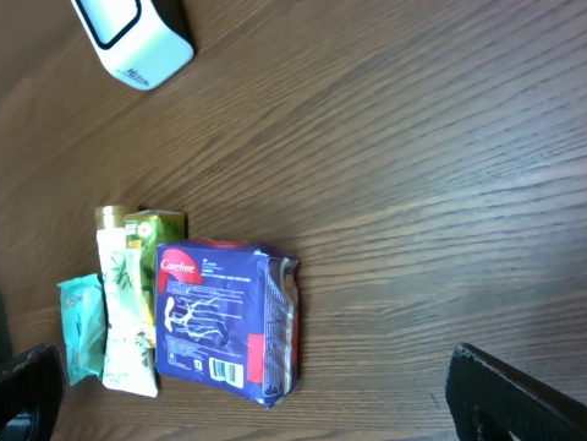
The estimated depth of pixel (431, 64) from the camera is 302mm.
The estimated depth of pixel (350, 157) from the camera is 330mm.
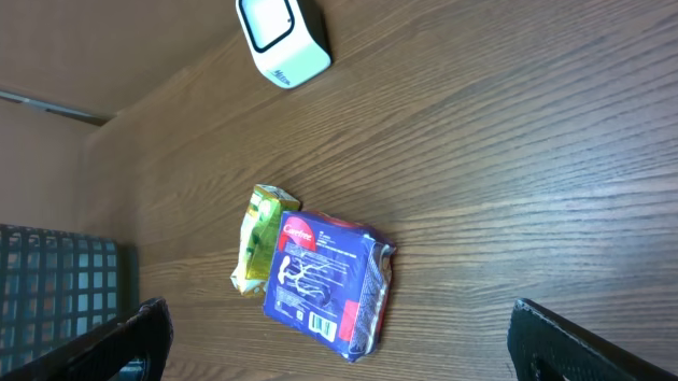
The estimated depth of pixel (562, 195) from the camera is 288mm.
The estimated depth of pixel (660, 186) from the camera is 253mm.
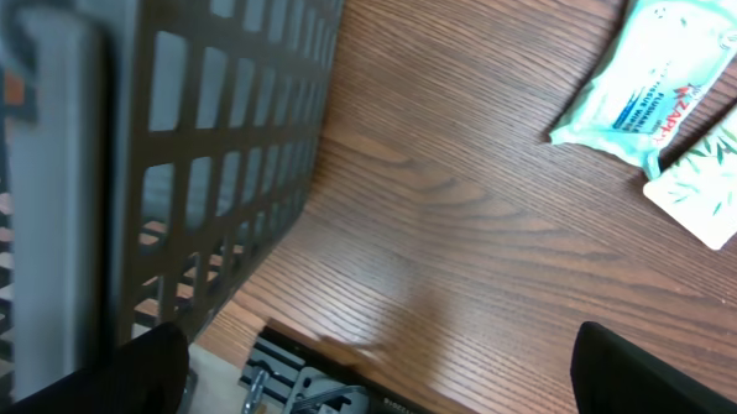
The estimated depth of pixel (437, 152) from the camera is 327mm.
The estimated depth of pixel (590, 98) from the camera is 275mm.
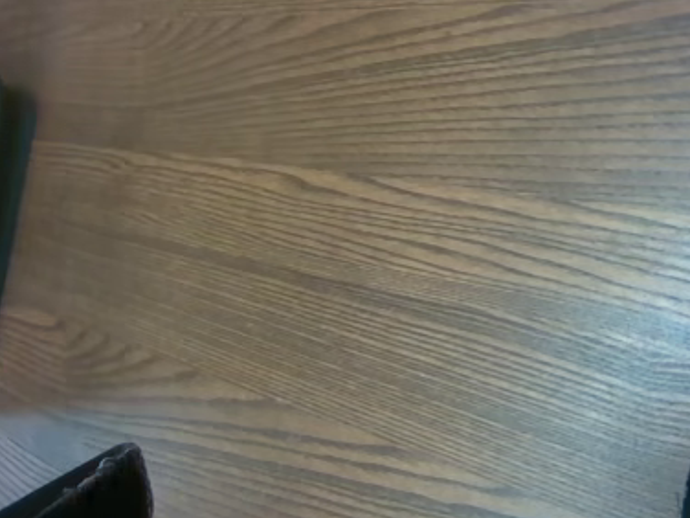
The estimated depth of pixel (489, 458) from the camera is 327mm.
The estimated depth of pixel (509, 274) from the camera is 337mm.
